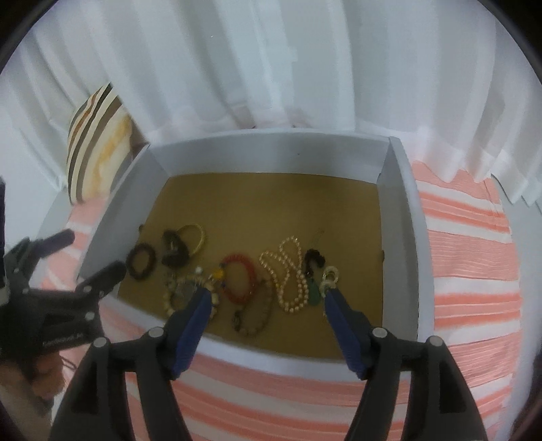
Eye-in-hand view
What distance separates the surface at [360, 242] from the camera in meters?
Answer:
0.284
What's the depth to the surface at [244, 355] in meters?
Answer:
0.150
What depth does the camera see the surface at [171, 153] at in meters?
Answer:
0.364
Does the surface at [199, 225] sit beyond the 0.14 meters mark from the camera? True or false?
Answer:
true
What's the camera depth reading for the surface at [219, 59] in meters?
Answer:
0.275
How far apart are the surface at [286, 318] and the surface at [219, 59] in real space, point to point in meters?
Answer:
0.442
